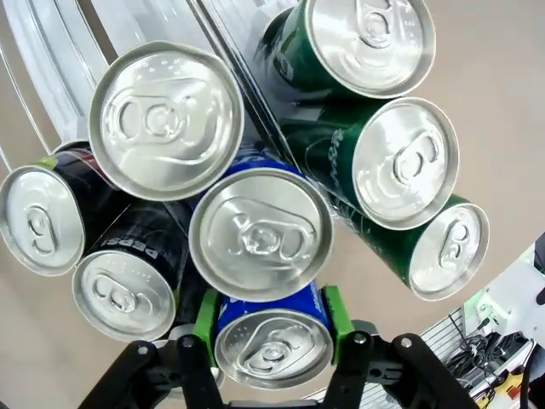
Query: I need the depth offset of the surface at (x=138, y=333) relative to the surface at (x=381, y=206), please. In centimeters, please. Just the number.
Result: 2.0
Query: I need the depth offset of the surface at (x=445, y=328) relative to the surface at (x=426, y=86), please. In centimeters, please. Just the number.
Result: 31.9
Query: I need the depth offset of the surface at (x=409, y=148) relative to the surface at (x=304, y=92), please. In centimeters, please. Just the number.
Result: -3.4
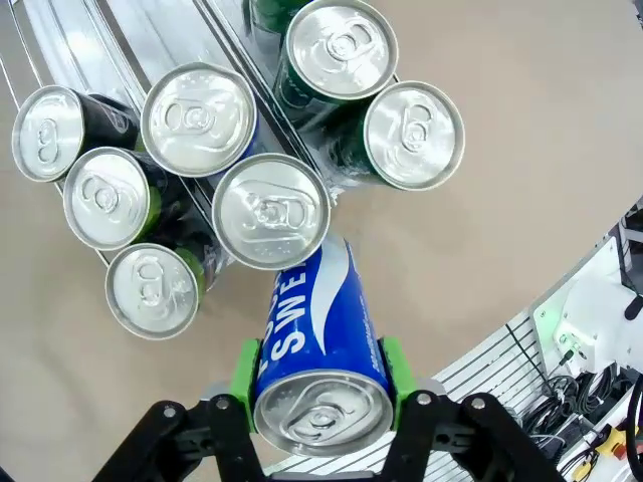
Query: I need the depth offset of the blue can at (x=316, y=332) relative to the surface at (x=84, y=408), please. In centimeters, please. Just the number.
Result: -18.0
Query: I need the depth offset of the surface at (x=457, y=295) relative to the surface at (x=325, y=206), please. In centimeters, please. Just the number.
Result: 18.5
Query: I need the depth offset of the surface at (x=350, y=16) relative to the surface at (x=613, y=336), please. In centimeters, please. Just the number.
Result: -28.2
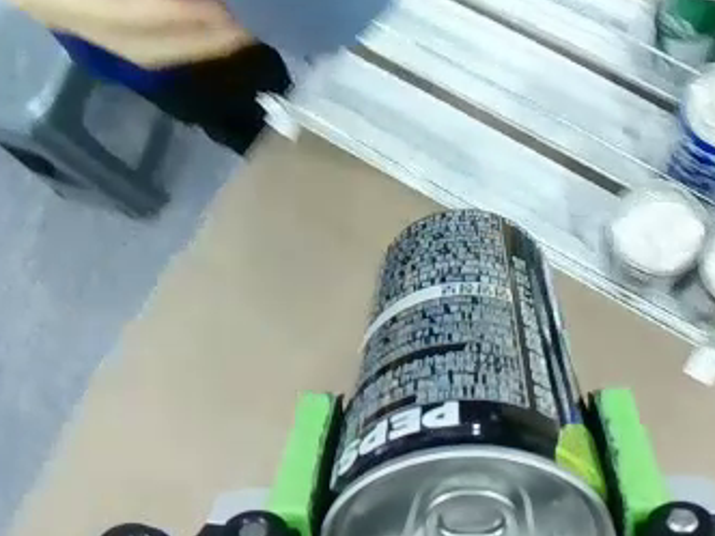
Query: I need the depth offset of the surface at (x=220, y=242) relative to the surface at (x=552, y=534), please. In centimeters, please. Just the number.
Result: 47.9
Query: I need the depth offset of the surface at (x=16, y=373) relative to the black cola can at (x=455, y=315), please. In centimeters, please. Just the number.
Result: 148.4
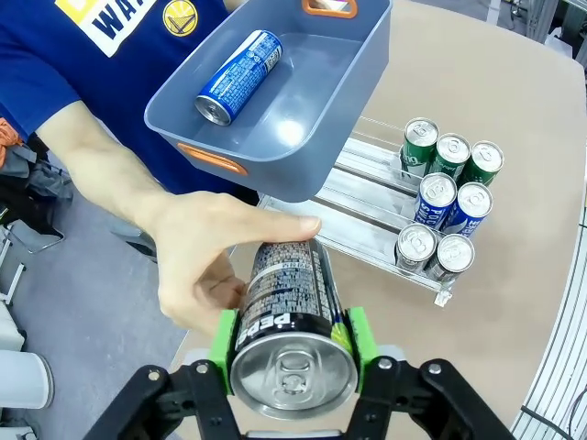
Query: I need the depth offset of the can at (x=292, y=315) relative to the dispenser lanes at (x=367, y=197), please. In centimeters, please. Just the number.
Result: -46.3
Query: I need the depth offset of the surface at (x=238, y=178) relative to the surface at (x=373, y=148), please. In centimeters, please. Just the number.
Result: -28.8
